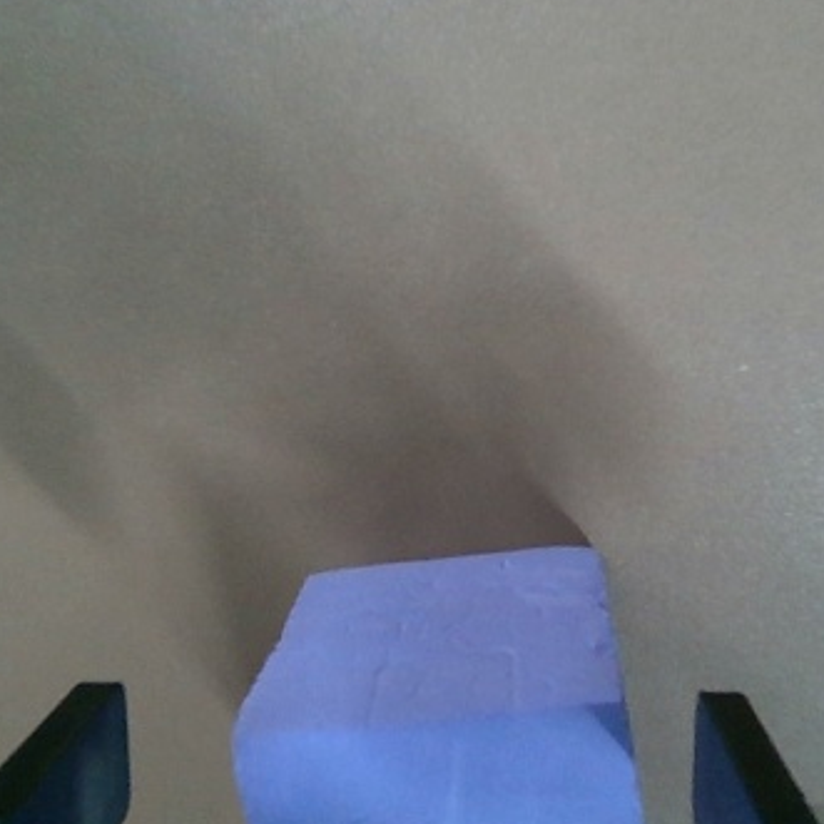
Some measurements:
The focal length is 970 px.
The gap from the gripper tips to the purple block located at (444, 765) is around 2.7 cm.
